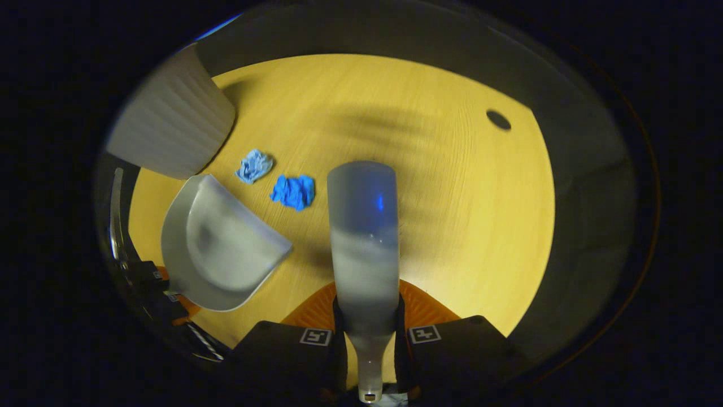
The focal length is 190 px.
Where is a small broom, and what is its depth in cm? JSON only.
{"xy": [363, 226], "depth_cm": 8.7}
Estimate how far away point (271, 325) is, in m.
0.066
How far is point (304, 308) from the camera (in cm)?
9.1
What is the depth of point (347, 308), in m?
0.092
